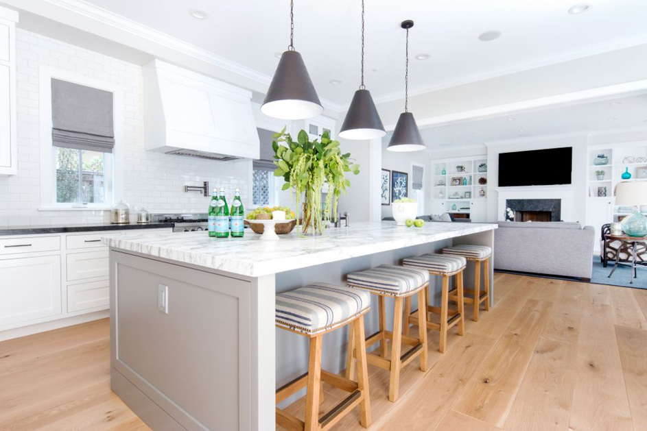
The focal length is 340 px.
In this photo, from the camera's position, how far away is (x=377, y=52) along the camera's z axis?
3.99 metres

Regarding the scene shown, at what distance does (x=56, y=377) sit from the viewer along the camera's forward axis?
6.73ft

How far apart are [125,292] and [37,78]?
278cm

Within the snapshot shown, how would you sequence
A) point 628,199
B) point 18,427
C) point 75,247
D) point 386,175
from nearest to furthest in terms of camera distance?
point 18,427, point 75,247, point 628,199, point 386,175

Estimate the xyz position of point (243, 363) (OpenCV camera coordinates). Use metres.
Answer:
(-0.27, 0.49, 1.11)

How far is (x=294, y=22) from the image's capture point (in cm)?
336

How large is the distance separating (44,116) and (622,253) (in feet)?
29.4

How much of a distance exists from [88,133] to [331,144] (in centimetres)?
301

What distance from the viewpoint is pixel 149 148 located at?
3.85m

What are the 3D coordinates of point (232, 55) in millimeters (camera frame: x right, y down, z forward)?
(-1095, -1933, 4062)

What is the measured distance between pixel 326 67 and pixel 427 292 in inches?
123

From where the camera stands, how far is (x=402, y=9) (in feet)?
10.3

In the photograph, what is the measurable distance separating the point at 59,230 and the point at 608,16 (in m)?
5.36

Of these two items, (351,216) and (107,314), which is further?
(351,216)

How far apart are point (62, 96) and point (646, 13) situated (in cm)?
568

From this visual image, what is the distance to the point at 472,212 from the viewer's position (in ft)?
31.8

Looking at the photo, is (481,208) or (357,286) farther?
(481,208)

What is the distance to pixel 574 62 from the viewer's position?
3977 mm

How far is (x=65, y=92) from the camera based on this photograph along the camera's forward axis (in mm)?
3330

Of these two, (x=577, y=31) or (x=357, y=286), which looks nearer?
(x=357, y=286)

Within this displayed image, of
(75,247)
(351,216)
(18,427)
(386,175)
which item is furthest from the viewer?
(386,175)

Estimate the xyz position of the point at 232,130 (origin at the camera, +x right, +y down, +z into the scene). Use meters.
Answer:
(-1.16, -1.09, 4.31)

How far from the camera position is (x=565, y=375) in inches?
81.6
